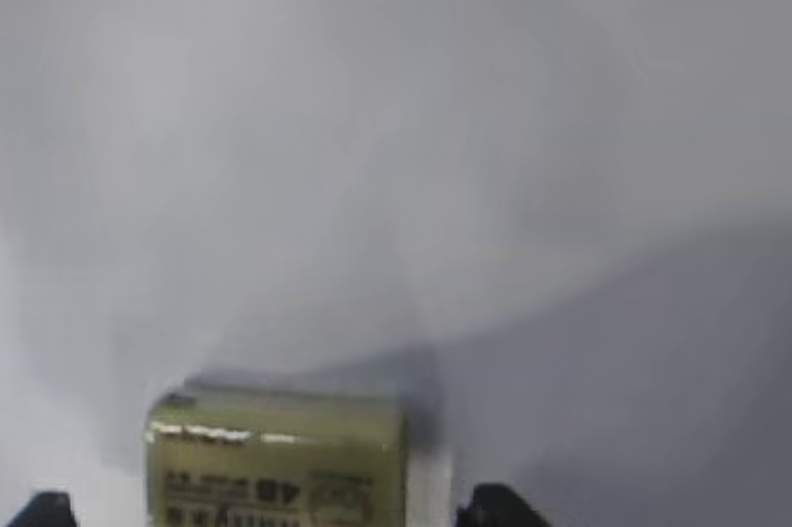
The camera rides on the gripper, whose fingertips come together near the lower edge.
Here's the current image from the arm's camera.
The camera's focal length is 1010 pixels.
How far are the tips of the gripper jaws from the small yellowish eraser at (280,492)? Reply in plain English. The small yellowish eraser at (280,492) lies roughly 0.011m from the fingertips.
